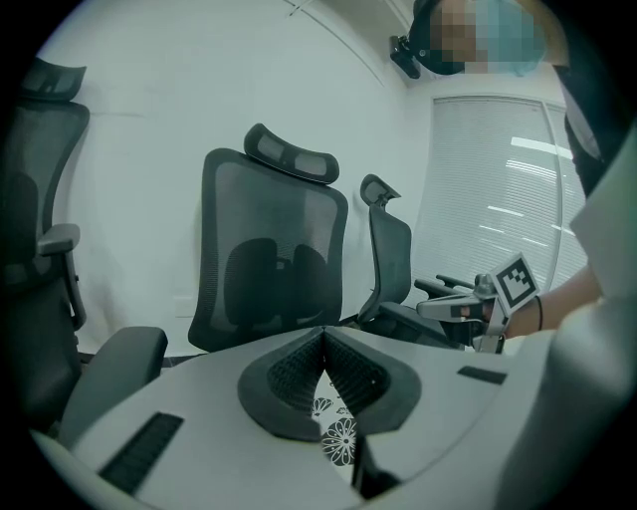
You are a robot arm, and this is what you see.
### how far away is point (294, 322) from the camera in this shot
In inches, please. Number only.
17.7

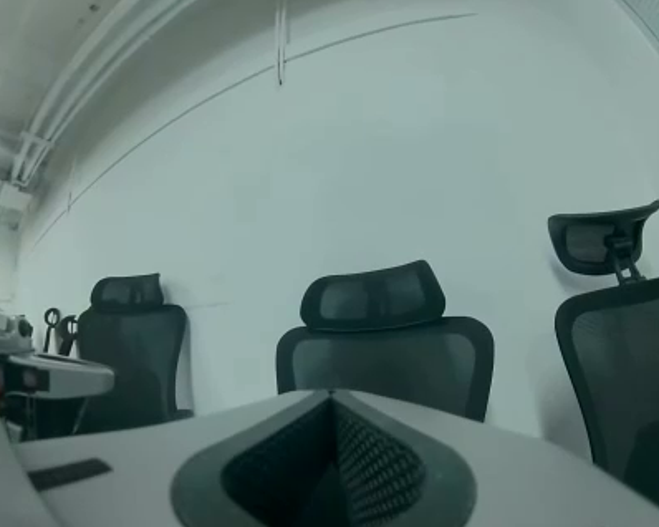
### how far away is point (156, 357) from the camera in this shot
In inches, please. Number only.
33.3

